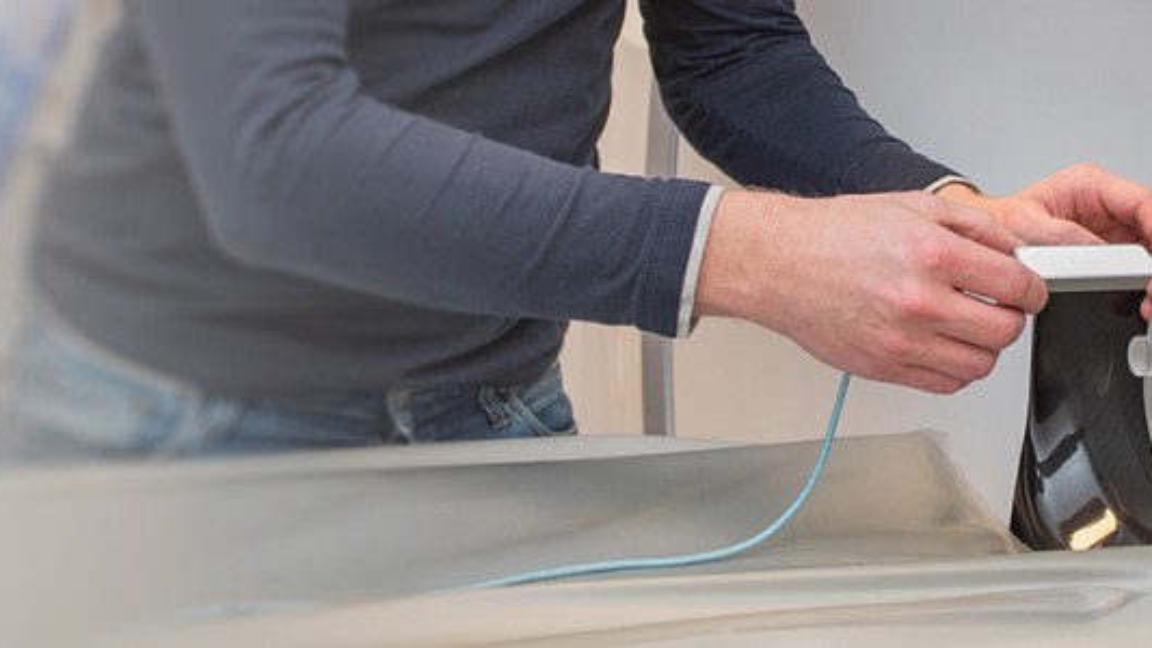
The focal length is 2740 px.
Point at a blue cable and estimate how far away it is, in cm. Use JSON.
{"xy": [703, 554], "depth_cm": 186.8}
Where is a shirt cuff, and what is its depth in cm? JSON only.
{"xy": [692, 264], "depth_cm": 167.2}
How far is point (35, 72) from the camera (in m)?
1.38
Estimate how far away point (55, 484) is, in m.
1.45
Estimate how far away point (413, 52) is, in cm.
167.5
